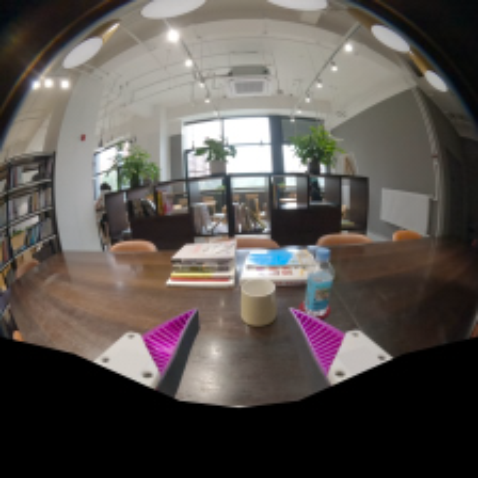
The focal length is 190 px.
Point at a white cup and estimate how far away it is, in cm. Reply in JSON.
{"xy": [261, 301], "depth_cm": 39.2}
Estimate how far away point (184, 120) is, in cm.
553.0
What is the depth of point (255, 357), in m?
0.316
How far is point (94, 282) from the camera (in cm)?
61.5
